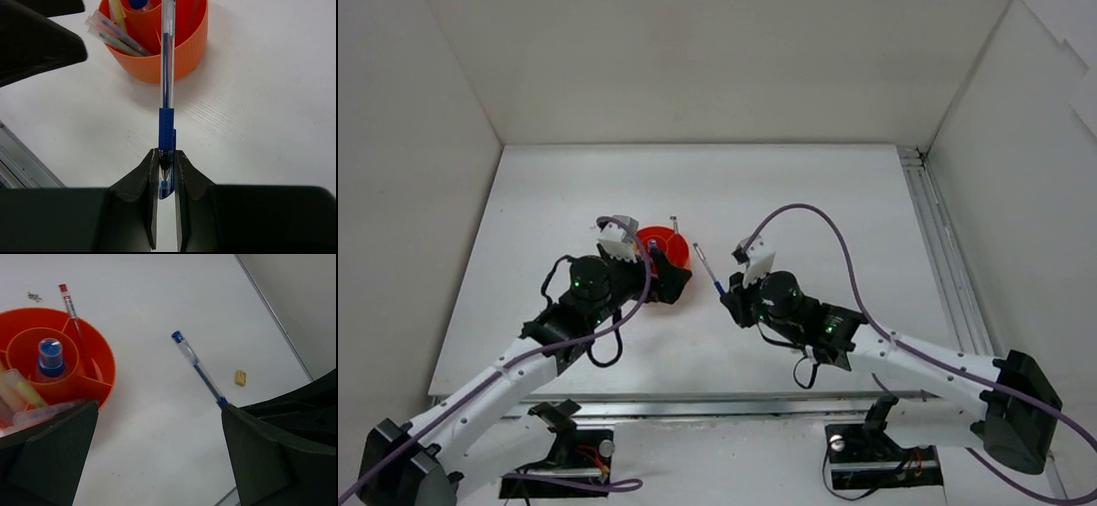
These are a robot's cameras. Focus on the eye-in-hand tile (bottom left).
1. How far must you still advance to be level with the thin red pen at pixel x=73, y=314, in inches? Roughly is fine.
5
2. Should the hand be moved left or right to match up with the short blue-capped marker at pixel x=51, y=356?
left
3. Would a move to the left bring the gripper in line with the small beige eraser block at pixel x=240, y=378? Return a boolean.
false
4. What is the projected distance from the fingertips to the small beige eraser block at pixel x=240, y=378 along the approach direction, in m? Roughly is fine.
0.22
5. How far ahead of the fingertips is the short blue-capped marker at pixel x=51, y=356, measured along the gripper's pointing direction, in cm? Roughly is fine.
4
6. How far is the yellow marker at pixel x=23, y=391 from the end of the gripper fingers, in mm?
123
